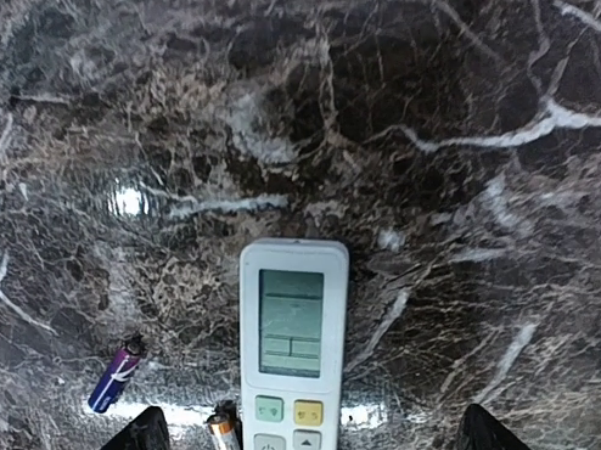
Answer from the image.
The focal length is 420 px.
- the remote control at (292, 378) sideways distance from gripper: left: 0.7 centimeters
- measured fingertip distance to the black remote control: no black remote control in this image
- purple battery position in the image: (117, 373)
